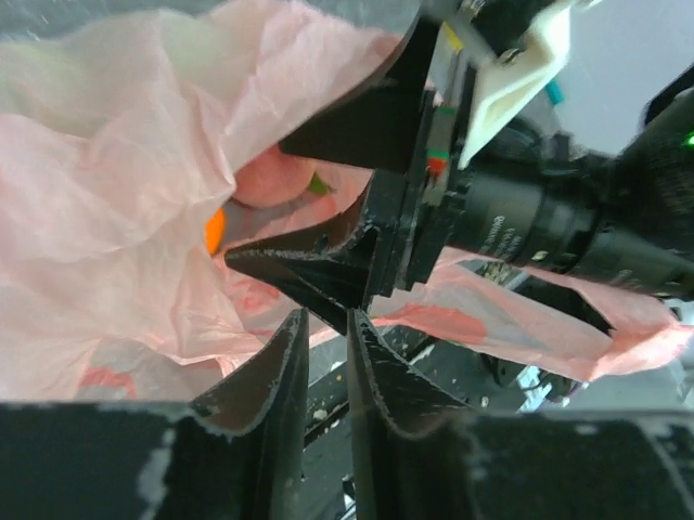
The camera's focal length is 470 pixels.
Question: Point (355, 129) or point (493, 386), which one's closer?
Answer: point (355, 129)

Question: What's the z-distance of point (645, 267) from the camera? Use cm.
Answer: 19.1 centimeters

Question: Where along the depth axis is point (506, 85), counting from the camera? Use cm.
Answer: 15.2 centimeters

